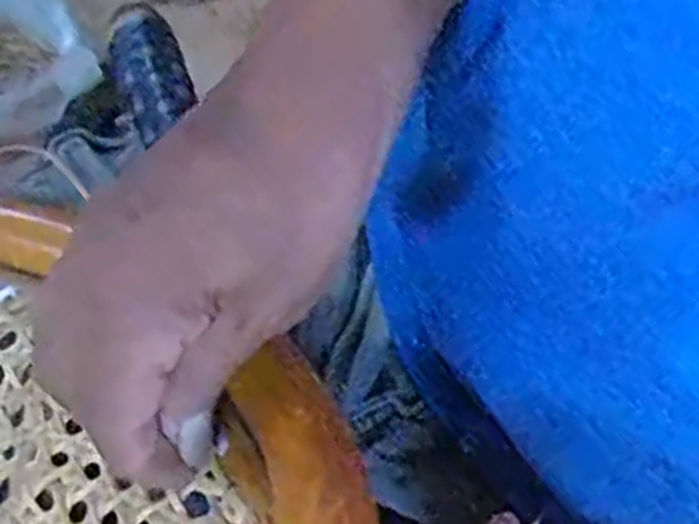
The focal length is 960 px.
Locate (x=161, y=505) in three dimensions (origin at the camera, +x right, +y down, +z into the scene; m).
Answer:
(-0.056, 0.073, 0.280)

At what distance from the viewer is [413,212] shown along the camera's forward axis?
28.2cm

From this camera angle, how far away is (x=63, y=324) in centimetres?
24.8

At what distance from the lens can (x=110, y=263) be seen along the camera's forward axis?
0.773 ft

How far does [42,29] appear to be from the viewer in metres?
0.620

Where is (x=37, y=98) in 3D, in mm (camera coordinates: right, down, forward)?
(-188, -97, 567)

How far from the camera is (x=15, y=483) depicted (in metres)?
0.295

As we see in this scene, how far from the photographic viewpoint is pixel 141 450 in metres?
0.250

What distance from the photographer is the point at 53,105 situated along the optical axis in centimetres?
56.7

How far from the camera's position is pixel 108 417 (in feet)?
0.808

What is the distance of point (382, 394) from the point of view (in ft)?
1.058
